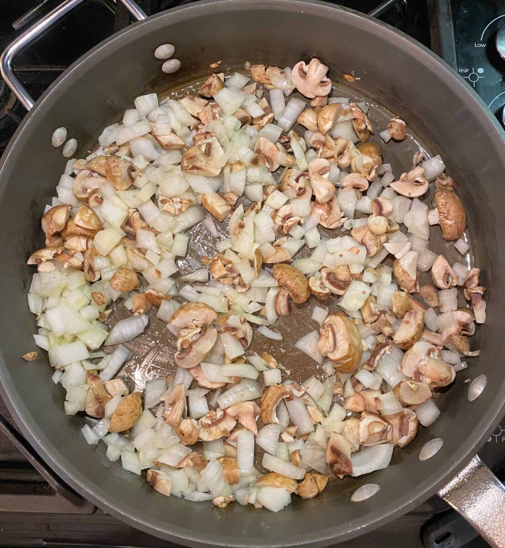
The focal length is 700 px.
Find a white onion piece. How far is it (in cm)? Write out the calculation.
Location: (371, 459)
Endpoints: (353, 468), (394, 447)
Size in pixels = √((394 - 353)² + (468 - 447)²) = 46 px
Actual size ≈ 2.7 cm
Distance = focal length · actual size / size in pixels = 700 · 2.7 / 46 = 41.1 cm
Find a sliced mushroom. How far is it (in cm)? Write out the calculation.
Location: (340, 343)
Endpoints: (331, 314), (351, 372)
Size in pixels = √((351 - 331)² + (372 - 314)²) = 61 px
Actual size ≈ 3.6 cm
Distance = focal length · actual size / size in pixels = 700 · 3.6 / 61 = 41.3 cm
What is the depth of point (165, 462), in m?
0.406
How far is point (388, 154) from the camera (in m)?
0.453
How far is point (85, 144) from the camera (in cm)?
45.1
